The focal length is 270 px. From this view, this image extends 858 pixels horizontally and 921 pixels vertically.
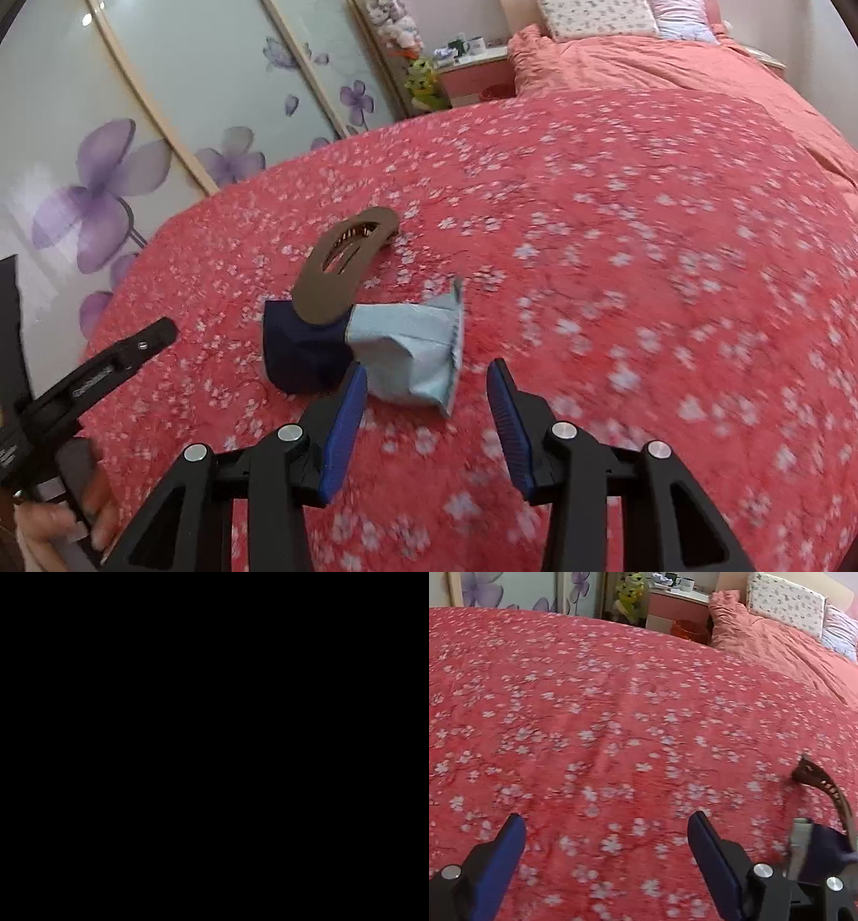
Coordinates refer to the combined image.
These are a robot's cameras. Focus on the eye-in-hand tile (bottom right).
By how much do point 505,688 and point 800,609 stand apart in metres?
2.071

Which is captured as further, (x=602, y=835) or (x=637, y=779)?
(x=637, y=779)

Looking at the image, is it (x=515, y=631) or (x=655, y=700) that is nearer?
(x=655, y=700)

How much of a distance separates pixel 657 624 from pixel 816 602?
1.281 meters

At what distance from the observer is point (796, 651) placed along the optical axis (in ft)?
4.241

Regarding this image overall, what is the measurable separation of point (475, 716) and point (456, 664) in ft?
0.370

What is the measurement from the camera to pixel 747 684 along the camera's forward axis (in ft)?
1.075

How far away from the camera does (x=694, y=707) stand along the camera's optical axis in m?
0.267

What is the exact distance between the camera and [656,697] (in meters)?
0.266

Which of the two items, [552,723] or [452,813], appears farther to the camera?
[552,723]

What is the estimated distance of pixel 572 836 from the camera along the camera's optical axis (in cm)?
15.4

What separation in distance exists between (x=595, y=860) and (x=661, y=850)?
4.1 cm

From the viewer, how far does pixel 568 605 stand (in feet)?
4.634

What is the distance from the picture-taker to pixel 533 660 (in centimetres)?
27.8

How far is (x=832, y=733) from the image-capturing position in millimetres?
303

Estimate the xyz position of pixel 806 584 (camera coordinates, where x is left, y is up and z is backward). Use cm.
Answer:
(-129.6, 122.7, -151.9)

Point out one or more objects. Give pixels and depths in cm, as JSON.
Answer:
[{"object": "wrapper", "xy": [825, 850], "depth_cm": 13.8}, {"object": "clip", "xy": [825, 790], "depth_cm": 19.5}, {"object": "pink nightstand", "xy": [677, 608], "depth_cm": 167.5}]

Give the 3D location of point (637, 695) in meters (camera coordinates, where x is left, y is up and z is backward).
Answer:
(0.005, 0.050, -0.262)
